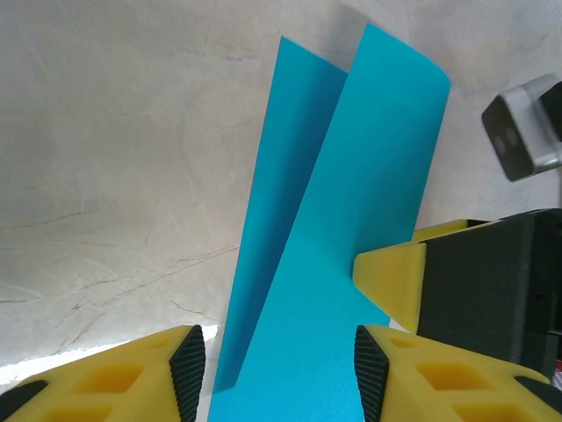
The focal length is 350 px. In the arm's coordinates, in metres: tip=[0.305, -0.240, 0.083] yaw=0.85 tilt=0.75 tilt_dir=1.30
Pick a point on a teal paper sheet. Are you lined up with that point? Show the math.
Teal paper sheet: pixel (360, 206)
Spot straight below the gripper: (178, 280)
Offset right in the picture ≈ 0.085 m
Offset up in the picture ≈ 0.025 m
Picture right, in the arm's axes = (cos(yaw), sin(yaw)) = (cos(0.85), sin(0.85)) = (0.660, 0.751)
Picture up, in the arm's axes = (-sin(yaw), cos(yaw)) = (-0.751, 0.660)
Move = offset right × picture right + offset up × picture up = 0.085 × (0.660, 0.751) + 0.025 × (-0.751, 0.660) = (0.037, 0.080) m
Target = tip + move = (0.305, -0.240) + (0.037, 0.080) = (0.342, -0.160) m
Length of the move = √(0.037² + 0.080²) = 0.088 m
Lined up (within 0.02 m)? 0.088 ≥ 0.02, so no
